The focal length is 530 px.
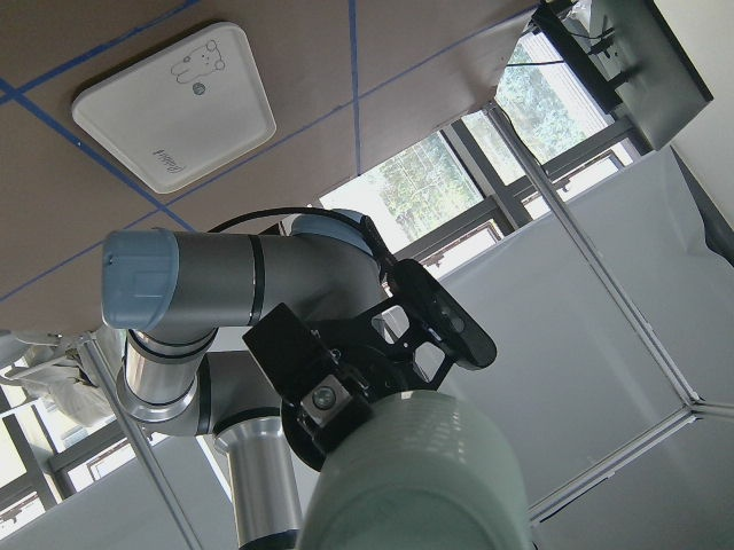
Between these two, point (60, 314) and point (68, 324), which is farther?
point (68, 324)

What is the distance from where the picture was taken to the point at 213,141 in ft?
2.739

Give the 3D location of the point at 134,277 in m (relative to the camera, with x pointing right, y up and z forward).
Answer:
(-0.167, 0.000, 0.382)

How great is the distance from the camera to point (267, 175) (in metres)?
1.061

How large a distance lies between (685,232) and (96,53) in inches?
104.22

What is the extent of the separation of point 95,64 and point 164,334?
33.5 centimetres

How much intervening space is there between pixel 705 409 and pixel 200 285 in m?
1.230

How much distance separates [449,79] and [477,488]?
41.87 inches

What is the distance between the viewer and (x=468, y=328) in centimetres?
34.6

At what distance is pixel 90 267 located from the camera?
100.4 centimetres

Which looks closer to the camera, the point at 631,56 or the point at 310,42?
the point at 310,42

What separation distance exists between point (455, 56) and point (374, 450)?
98.4 cm

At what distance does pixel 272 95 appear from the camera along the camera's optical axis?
812mm

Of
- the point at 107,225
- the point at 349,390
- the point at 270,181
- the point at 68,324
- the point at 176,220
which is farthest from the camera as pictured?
the point at 68,324

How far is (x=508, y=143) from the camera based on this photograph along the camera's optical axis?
1358mm

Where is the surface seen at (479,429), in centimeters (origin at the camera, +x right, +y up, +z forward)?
(4.5, -6.1, 21.3)

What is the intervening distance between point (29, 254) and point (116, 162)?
24.2 cm

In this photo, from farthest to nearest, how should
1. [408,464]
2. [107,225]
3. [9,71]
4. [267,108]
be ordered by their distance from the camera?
[107,225]
[267,108]
[9,71]
[408,464]

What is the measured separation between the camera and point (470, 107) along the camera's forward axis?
1.353 metres

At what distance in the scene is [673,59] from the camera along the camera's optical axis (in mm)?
885

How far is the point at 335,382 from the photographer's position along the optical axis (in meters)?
0.249

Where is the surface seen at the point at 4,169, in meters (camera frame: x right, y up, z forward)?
(-0.440, 0.131, 0.642)

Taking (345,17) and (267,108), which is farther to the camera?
(267,108)
